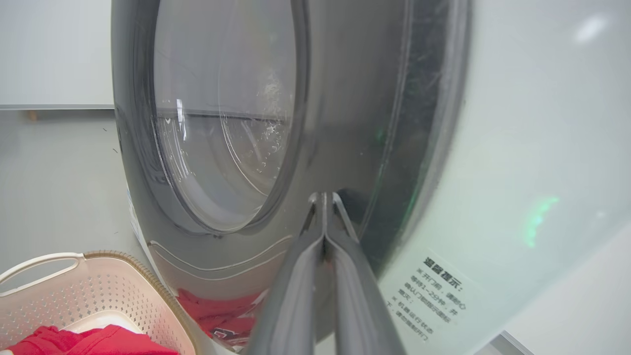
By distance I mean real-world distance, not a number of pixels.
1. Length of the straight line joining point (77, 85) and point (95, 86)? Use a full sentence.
The 3D distance between point (77, 85) and point (95, 86) comes to 50 millimeters.
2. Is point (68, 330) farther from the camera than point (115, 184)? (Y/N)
N
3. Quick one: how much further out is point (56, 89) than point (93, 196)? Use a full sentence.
The additional distance from the camera to point (56, 89), beyond point (93, 196), is 119 millimeters.
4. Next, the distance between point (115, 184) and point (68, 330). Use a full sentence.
Between point (115, 184) and point (68, 330), the distance is 466 millimeters.
